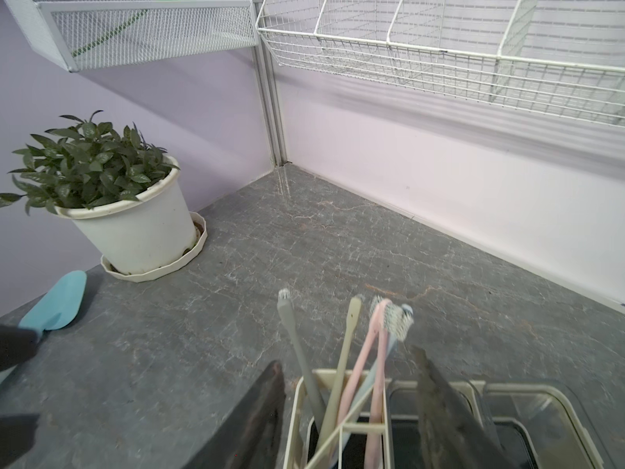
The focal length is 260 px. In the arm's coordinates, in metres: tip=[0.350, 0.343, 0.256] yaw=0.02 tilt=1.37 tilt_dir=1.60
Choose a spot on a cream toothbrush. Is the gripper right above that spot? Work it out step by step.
Cream toothbrush: at (340, 373)
Where the gripper would land: below the picture
Offset right in the picture ≈ -0.011 m
Offset up in the picture ≈ 0.059 m
Picture right, in the arm's axes = (cos(yaw), sin(yaw)) = (cos(0.02), sin(0.02)) = (1.000, 0.020)
Picture up, in the arm's axes = (-sin(yaw), cos(yaw)) = (-0.020, 1.000)
Move = offset right × picture right + offset up × picture up = -0.011 × (1.000, 0.020) + 0.059 × (-0.020, 1.000) = (-0.012, 0.059) m
New position = tip + move = (0.350, 0.343) + (-0.012, 0.059) = (0.338, 0.402) m
Length of the move = √((-0.012)² + 0.059²) = 0.060 m
Lined up (within 0.02 m)? 0.060 ≥ 0.02, so no
